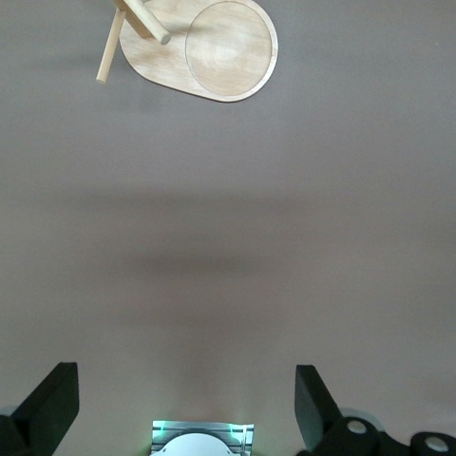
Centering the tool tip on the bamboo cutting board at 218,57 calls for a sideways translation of 2 centimetres to the right.
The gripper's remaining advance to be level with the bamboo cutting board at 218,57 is 36 centimetres.
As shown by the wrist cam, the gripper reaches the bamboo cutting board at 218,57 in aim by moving up.
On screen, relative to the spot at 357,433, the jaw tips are higher.
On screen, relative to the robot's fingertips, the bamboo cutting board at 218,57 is higher.
